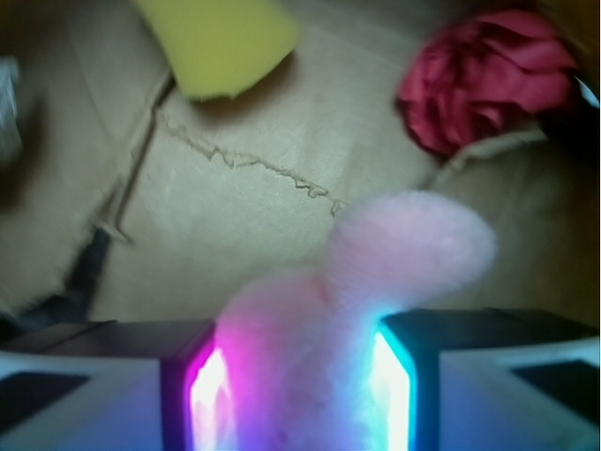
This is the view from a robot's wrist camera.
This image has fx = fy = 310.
Is point (387,66) farther from the camera than point (209,33)? Answer yes or no. yes
What's the camera depth reading for point (560,97)? Tell me briefly. The depth at point (560,97) is 8.4 cm.
How far from the camera would you say point (27,241) is? Tell me briefly. Point (27,241) appears at a camera distance of 11.7 cm.
What depth would a depth sensor at the camera report for point (223,69)? Tell me briefly. The camera is separated from point (223,69) by 9.6 cm.
Give the 3D distance separating point (155,236) and point (209,33). Tell me briefly. Point (155,236) and point (209,33) sit about 7.5 cm from each other.
Estimate depth: point (155,236). Tell me briefly. The distance between the lens and point (155,236) is 12.2 cm.
Taking 6.3 cm as the threshold, is point (375,68) beyond it from the camera? Answer yes or no. yes
Give an estimate of the distance between point (27,241) and point (560,97). Tell me briefly. The Euclidean distance from point (27,241) to point (560,97) measures 19.4 cm.
